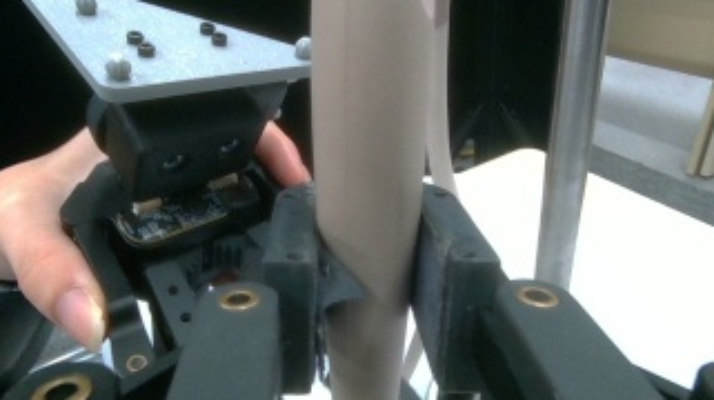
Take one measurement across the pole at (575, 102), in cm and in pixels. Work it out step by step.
Real size: about 1.8 cm
Opposite edges: (554, 99), (598, 106)
Size in the image = sqrt((598 - 554)^2 + (106 - 99)^2) = 45 px
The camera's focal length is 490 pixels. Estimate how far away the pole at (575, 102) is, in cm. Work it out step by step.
Distance from the camera = focal length * real size / size in the image = 490 * 1.8 / 45 = 19.6 cm
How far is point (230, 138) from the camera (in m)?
0.164
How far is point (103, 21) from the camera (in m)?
0.148
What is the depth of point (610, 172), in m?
1.737
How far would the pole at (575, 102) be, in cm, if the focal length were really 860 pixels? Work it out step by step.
Distance from the camera = focal length * real size / size in the image = 860 * 1.8 / 45 = 34.4 cm
